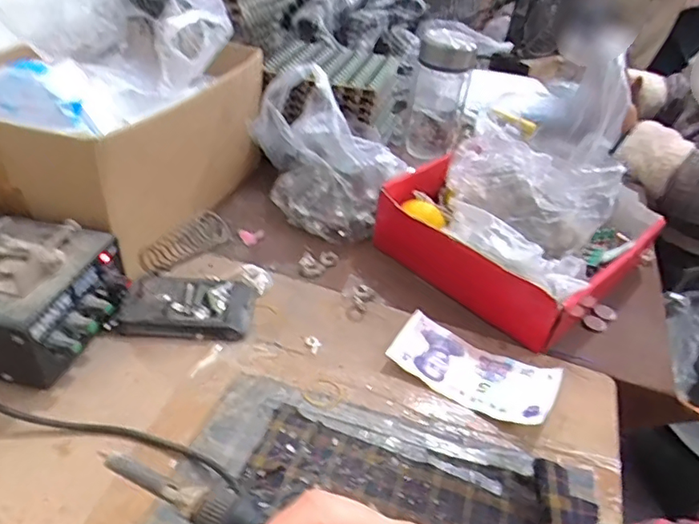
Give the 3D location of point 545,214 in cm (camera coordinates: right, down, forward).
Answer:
(17.5, -4.2, 47.7)

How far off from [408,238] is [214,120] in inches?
9.07

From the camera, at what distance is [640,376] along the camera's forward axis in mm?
465

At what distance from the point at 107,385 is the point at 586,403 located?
1.247 ft

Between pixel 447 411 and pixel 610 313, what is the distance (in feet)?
0.714

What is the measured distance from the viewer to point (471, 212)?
510mm

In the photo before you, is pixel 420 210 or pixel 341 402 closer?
pixel 341 402

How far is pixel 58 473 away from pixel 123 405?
0.061 metres

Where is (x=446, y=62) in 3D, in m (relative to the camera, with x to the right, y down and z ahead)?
(0.103, -0.213, 0.573)

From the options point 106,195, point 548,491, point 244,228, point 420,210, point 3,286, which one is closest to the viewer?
point 548,491

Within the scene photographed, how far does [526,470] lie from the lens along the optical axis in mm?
378

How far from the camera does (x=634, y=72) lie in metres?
0.836

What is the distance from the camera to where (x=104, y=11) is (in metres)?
0.598

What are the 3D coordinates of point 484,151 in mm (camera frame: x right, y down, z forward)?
(144, -118, 571)

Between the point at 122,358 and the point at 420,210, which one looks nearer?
the point at 122,358

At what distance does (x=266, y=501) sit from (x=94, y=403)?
6.05 inches

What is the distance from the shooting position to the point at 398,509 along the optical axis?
0.349 m

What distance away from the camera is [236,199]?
620mm

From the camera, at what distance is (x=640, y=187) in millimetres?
735

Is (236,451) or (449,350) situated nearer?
(236,451)

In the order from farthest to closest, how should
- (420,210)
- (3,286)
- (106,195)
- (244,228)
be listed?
(244,228) > (420,210) > (106,195) > (3,286)

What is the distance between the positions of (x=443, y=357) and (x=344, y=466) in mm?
135

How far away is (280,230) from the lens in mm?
592
